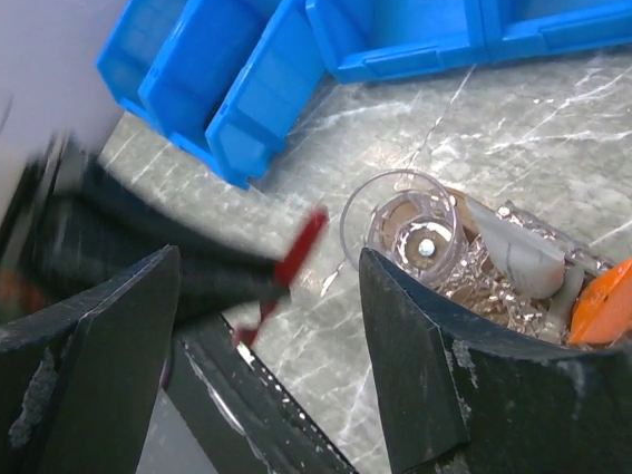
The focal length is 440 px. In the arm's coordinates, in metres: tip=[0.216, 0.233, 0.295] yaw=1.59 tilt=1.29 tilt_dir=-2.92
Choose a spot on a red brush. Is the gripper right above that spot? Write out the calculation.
Red brush: at (287, 272)
Going straight down, the gripper lands at: (471, 320)
Offset right in the image ~ -0.034 m
Offset up in the image ~ 0.009 m
Image right, in the arm's axes = (cos(yaw), sin(yaw)) = (cos(1.59), sin(1.59)) = (-0.019, 1.000)
Image up, in the arm's axes = (-sin(yaw), cos(yaw)) = (-1.000, -0.019)
Move = offset right * image right + offset up * image up = -0.034 * (-0.019, 1.000) + 0.009 * (-1.000, -0.019) = (-0.008, -0.034) m
Goal = tip + move = (0.216, 0.233) + (-0.008, -0.034) = (0.208, 0.199) m
Length of the move = sqrt((-0.008)**2 + (-0.034)**2) = 0.035 m
Lined up (within 0.02 m)? 0.035 >= 0.02, so no
